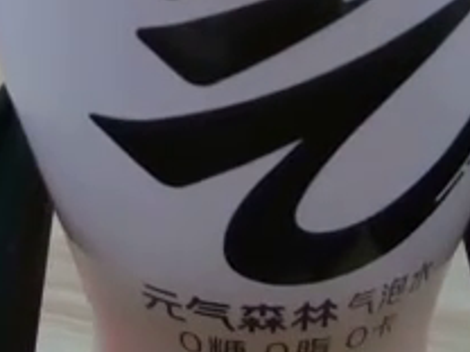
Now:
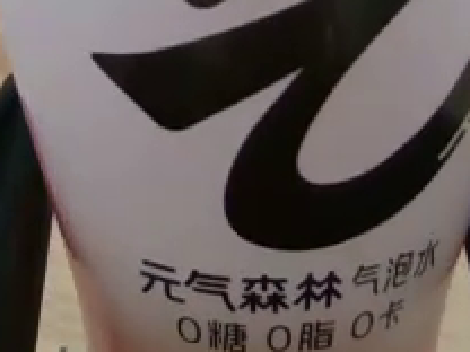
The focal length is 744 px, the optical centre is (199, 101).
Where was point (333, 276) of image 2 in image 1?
moved
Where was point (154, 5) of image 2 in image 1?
moved
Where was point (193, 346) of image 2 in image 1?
moved
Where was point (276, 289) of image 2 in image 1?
moved
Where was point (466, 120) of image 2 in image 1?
on the gripper
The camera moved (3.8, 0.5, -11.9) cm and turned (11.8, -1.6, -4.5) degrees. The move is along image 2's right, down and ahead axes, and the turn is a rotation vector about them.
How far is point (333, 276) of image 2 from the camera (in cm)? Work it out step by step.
Match in image 1: it moved, so can't triangulate
Depth by eye ≈ 8.6 cm
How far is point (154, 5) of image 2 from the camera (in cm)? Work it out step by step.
Match in image 1: it moved, so can't triangulate
Depth by eye ≈ 7.1 cm
